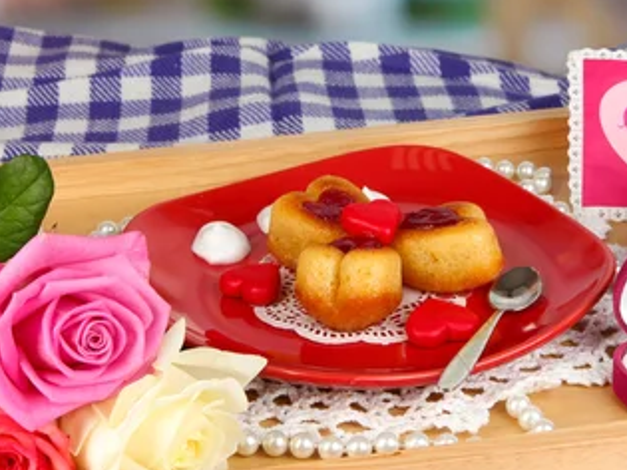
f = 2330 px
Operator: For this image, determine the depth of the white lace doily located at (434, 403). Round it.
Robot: 36 in
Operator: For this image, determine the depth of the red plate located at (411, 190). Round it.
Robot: 42 in
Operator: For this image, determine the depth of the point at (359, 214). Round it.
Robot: 38 in
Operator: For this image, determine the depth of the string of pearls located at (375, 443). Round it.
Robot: 35 in
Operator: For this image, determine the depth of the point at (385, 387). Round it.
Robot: 36 in
